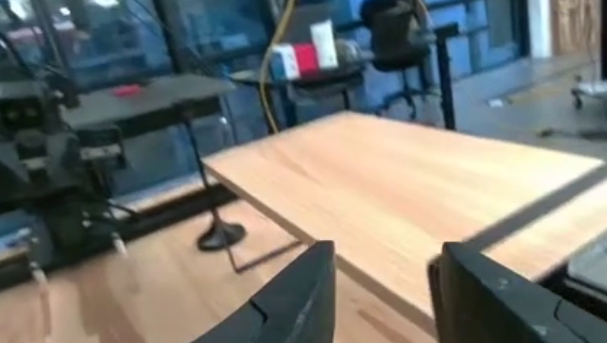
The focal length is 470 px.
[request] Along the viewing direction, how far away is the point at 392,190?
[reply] Roughly 0.349 meters.
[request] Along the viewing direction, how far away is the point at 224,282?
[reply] Roughly 0.575 meters.
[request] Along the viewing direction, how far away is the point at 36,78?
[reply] Roughly 0.566 meters.
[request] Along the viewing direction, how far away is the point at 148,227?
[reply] Roughly 0.770 meters.
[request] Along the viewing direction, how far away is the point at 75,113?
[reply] Roughly 1.192 meters.
